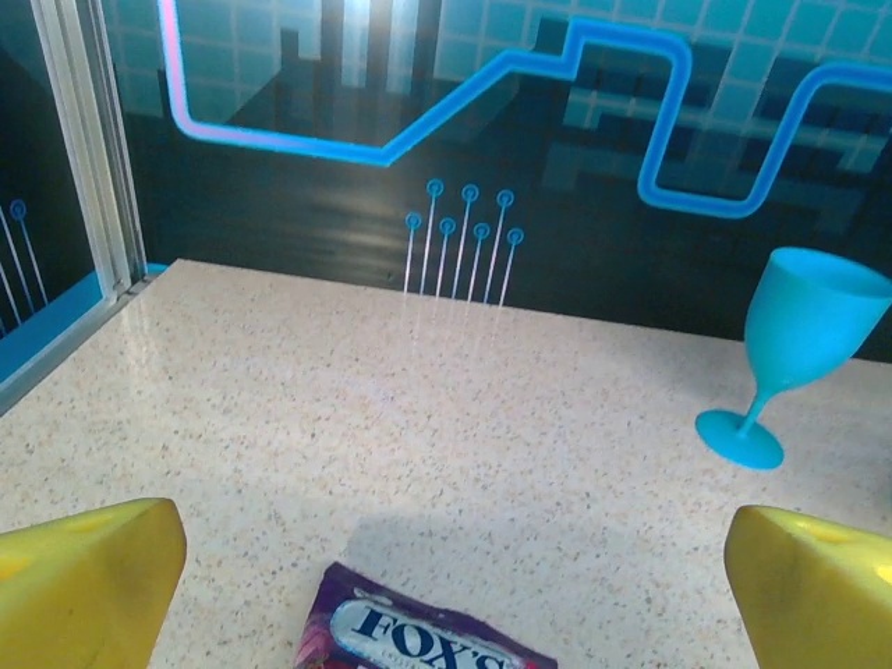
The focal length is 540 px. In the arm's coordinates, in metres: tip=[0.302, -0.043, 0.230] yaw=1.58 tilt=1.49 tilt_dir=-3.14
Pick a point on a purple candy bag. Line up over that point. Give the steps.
Purple candy bag: at (364, 626)
Going straight down, the gripper lands: below the image
Offset right in the image ≈ -0.015 m
Offset up in the image ≈ 0.090 m
Image right, in the arm's axes = (cos(yaw), sin(yaw)) = (cos(1.58), sin(1.58)) = (-0.009, 1.000)
Image up, in the arm's axes = (-sin(yaw), cos(yaw)) = (-1.000, -0.009)
Move = offset right · image right + offset up · image up = -0.015 · (-0.009, 1.000) + 0.090 · (-1.000, -0.009) = (-0.090, -0.016) m
Target = tip + move = (0.302, -0.043) + (-0.090, -0.016) = (0.212, -0.059) m
Length of the move = √((-0.090)² + (-0.016)²) = 0.091 m
Lined up before the move (within 0.02 m)? 0.091 ≥ 0.02, so no
